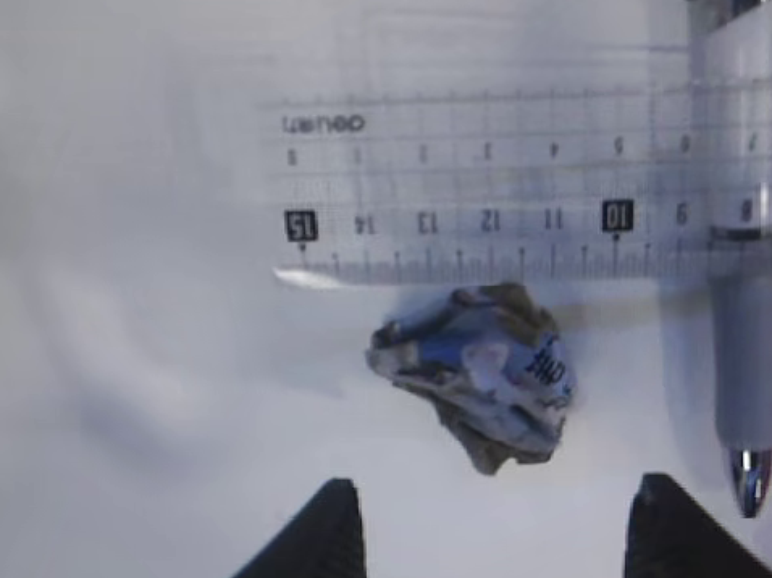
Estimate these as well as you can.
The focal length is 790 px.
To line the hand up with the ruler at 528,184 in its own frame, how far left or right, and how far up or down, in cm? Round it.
1 cm to the right, then 4 cm up
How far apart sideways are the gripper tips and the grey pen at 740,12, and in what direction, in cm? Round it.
4 cm to the right
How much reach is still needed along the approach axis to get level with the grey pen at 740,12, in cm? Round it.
3 cm
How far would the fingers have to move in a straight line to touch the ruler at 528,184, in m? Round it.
0.05 m
